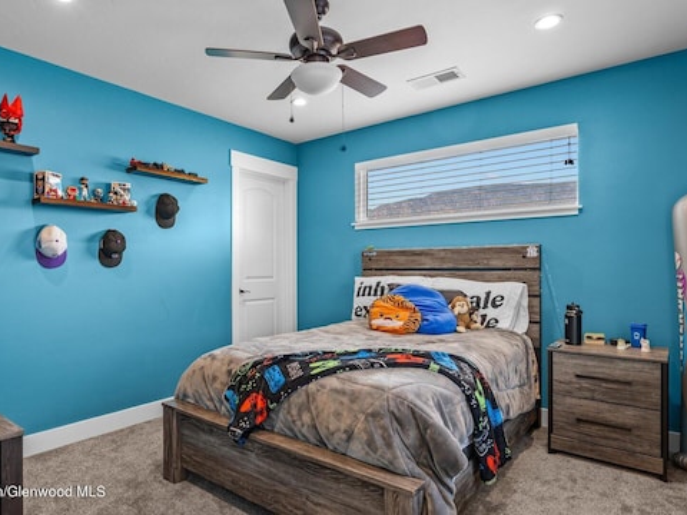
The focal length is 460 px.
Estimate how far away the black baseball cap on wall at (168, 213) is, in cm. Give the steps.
Edges: (167, 193), (167, 229)
Actual size ≈ 28.6 cm
Apparent size = 229 - 193 = 36 px
Depth = focal length · actual size / apparent size = 460 · 28.6 / 36 = 365.4 cm
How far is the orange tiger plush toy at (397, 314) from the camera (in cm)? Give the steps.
Edges: (367, 315), (421, 316)
Actual size ≈ 36.9 cm
Apparent size = √((421 - 367)² + (316 - 315)²) = 54 px
Depth = focal length · actual size / apparent size = 460 · 36.9 / 54 = 314.3 cm
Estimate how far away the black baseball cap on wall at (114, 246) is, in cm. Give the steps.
Edges: (112, 229), (112, 268)
Actual size ≈ 28.1 cm
Apparent size = 268 - 229 = 39 px
Depth = focal length · actual size / apparent size = 460 · 28.1 / 39 = 331.4 cm
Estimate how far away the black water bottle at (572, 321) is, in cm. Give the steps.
Edges: (573, 302), (572, 345)
Actual size ≈ 27.1 cm
Apparent size = √((573 - 572)² + (345 - 302)²) = 43 px
Depth = focal length · actual size / apparent size = 460 · 27.1 / 43 = 289.9 cm
